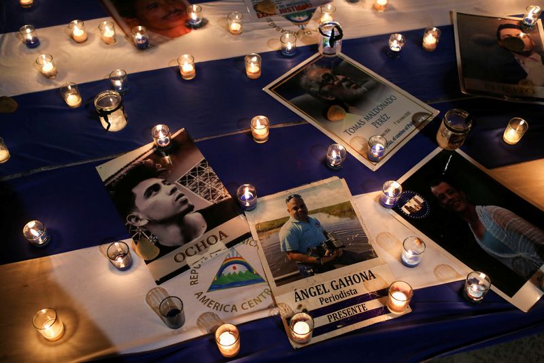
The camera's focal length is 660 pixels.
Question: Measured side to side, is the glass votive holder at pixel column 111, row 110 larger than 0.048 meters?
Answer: Yep

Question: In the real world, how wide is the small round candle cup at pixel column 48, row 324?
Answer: 0.05 meters

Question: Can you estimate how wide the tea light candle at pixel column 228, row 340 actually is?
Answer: 0.05 meters

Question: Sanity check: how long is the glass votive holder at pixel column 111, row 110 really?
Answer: 0.10 meters

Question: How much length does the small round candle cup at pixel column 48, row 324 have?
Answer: 0.07 meters

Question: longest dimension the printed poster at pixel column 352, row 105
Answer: 0.36 meters

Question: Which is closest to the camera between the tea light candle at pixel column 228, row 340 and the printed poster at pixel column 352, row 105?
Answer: The tea light candle

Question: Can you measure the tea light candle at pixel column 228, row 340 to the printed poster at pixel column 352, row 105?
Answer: 0.67 meters

